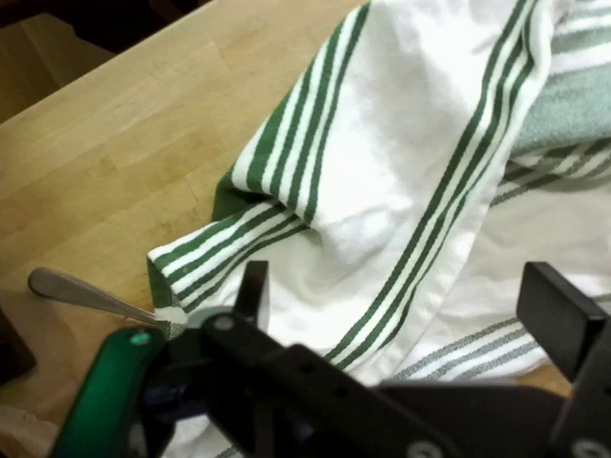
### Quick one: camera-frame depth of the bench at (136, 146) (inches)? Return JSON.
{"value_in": 13.0}

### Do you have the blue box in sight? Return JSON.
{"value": false}

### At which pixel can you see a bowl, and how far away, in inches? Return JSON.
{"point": null, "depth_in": null}

